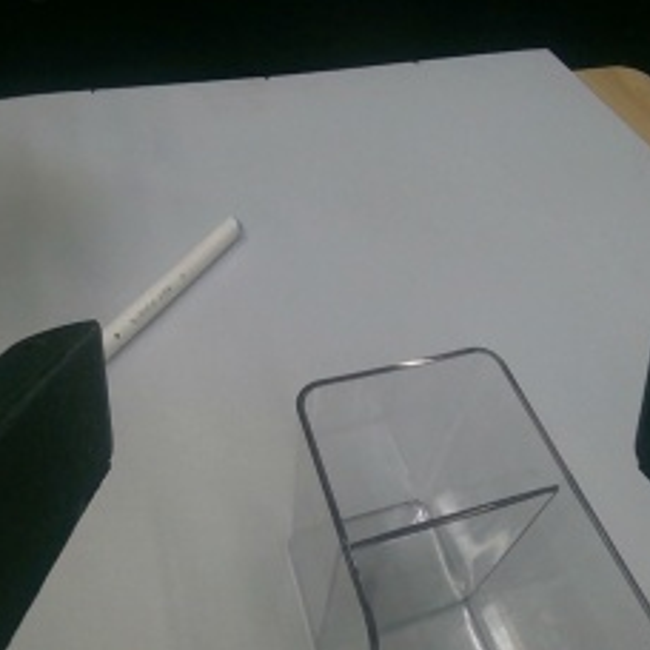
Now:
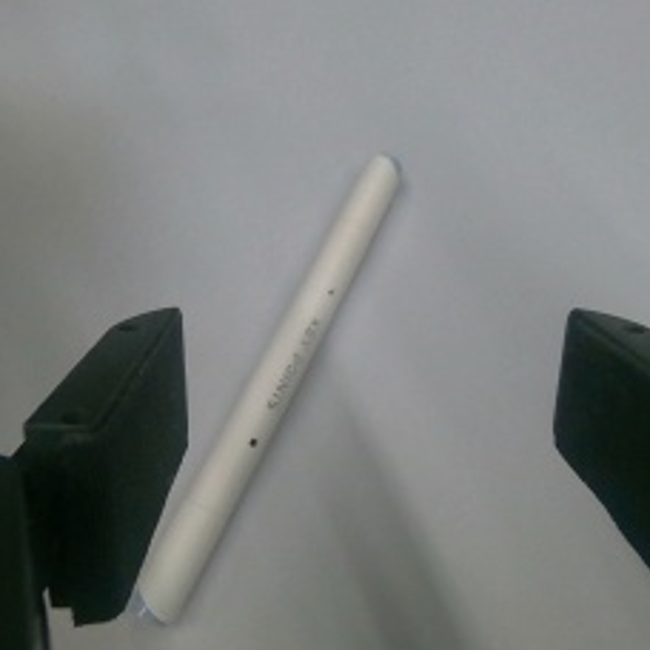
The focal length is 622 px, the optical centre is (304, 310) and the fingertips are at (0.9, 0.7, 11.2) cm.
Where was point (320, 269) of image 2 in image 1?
[180, 264]
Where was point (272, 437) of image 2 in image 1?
[130, 338]
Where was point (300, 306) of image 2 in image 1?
[163, 279]
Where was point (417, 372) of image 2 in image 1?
[221, 325]
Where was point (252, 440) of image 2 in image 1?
[116, 334]
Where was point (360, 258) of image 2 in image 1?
[205, 264]
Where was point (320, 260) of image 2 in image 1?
[182, 260]
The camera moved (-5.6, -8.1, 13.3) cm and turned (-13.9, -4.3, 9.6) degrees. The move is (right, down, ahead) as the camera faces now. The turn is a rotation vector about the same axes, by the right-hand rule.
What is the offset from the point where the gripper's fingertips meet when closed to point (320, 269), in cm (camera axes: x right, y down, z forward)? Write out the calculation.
In image 1: (180, 264)
Lens distortion: small
With the camera's turn undone = (180, 264) rotated by (13.9, 4.3, -9.6) degrees = (204, 127)
Disparity in y = 127 - 269 = -142 px
Pixels from centre = 127 - 310 = -183 px
Depth = (focal length · move down - pixels from centre · move ahead) / disparity = (622 · (-8.1) - (-183) · 13.3) / (-142) = (-5038.2 - (-2433.9)) / (-142) = -2604.3 / (-142) = 18.3 cm
Right of the camera = (x - centre x) · depth / focal length = (320 - 304) · 18.3 / 622 = 0.5 cm
Down from the camera = (y - centre y) · depth / focal length = (269 - 310) · 18.3 / 622 = -1.2 cm
From the fingertips = (right, down, depth) - fingertips = (0.5, -1.2, 18.3) - (0.9, 0.7, 11.2) = (-0.4, -1.9, 7.1) cm
Is that point where the fingertips would close? no
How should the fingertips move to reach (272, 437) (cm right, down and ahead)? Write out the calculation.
In image 1: (130, 338)
Lens distortion: small
With the camera's turn undone = (130, 338) rotated by (13.9, 4.3, -9.6) degrees = (172, 212)
Disparity in y = 212 - 437 = -225 px
Pixels from centre = 212 - 310 = -98 px
Depth = (focal length · move down - pixels from centre · move ahead) / disparity = (622 · (-8.1) - (-98) · 13.3) / (-225) = (-5038.2 - (-1303.4)) / (-225) = -3734.8 / (-225) = 16.6 cm
Right of the camera = (x - centre x) · depth / focal length = (272 - 304) · 16.6 / 622 = -0.9 cm
Down from the camera = (y - centre y) · depth / focal length = (437 - 310) · 16.6 / 622 = 3.4 cm
From the fingertips = (right, down, depth) - fingertips = (-0.9, 3.4, 16.6) - (0.9, 0.7, 11.2) = (-1.8, 2.7, 5.4) cm
Is that point where the fingertips would close? no
